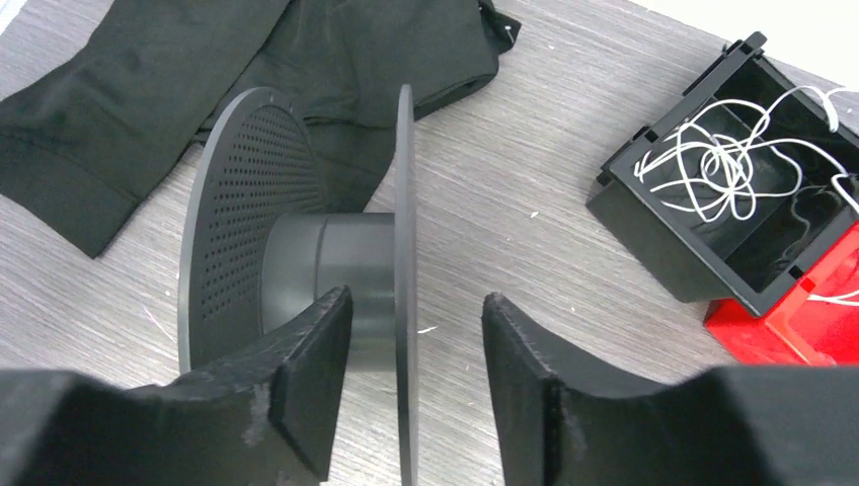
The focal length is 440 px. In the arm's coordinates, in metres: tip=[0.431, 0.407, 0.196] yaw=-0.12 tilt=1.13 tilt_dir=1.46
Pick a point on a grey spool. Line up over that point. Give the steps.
Grey spool: pixel (272, 250)
Where the gripper would land: (420, 334)
Error right in the image ≈ -0.057 m
Error up in the image ≈ 0.023 m
Image right, in the arm's axes = (cos(yaw), sin(yaw)) = (cos(-0.12), sin(-0.12)) = (0.993, -0.120)
Image up, in the arm's axes = (-sin(yaw), cos(yaw)) = (0.120, 0.993)
Move = error right × image right + error up × image up = -0.057 × (0.993, -0.120) + 0.023 × (0.120, 0.993) = (-0.054, 0.030) m
Target = tip + move = (0.431, 0.407) + (-0.054, 0.030) = (0.377, 0.437) m
Distance to move = √((-0.054)² + 0.030²) = 0.062 m
Lined up already (within 0.02 m)? 0.062 ≥ 0.02, so no
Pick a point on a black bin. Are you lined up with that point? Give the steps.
Black bin: pixel (717, 272)
Where the gripper would land: (420, 334)
Error right in the image ≈ 0.170 m
Error up in the image ≈ 0.029 m
Image right, in the arm's axes = (cos(yaw), sin(yaw)) = (cos(-0.12), sin(-0.12)) = (0.993, -0.120)
Image up, in the arm's axes = (-sin(yaw), cos(yaw)) = (0.120, 0.993)
Move = error right × image right + error up × image up = 0.170 × (0.993, -0.120) + 0.029 × (0.120, 0.993) = (0.172, 0.008) m
Target = tip + move = (0.431, 0.407) + (0.172, 0.008) = (0.603, 0.415) m
Distance to move = √(0.172² + 0.008²) = 0.172 m
Lined up (within 0.02 m)? 0.172 ≥ 0.02, so no
